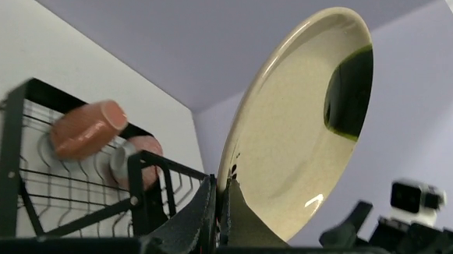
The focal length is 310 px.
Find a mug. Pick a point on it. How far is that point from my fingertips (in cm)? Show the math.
Where the fingertips would meet: at (223, 183), depth ≈ 14.9 cm
Mug: at (86, 128), depth ≈ 46.4 cm
Ahead = object depth - fingertip depth = 46.4 - 14.9 = 31.5 cm
Right of the fingertips ≈ -22.2 cm
Down from the fingertips ≈ -4.5 cm
Distance = √(ahead² + right² + down²) = √(31.5² + (-22.2)² + (-4.5)²) = 38.8 cm
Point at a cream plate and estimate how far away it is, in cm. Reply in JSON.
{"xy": [287, 160], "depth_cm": 19.3}
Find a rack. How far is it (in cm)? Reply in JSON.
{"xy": [47, 195], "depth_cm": 45.6}
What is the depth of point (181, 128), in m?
0.99
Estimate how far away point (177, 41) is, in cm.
81.4
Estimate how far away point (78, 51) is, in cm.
67.1
